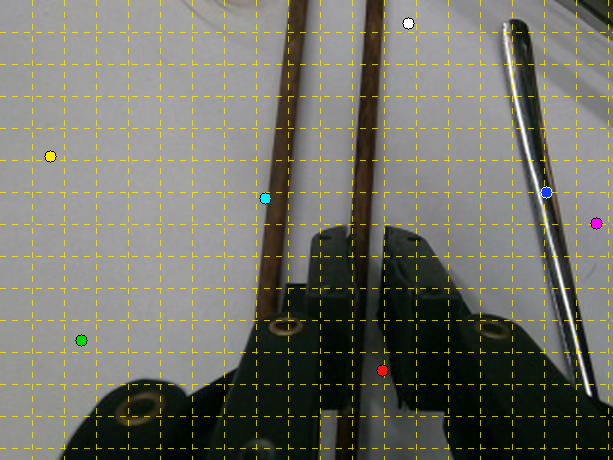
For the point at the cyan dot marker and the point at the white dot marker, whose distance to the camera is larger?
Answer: The point at the white dot marker
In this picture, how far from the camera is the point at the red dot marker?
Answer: 90 mm
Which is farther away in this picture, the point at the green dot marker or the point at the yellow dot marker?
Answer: The point at the yellow dot marker
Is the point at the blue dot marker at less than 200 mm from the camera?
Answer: Yes
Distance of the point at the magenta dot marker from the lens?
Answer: 113 mm
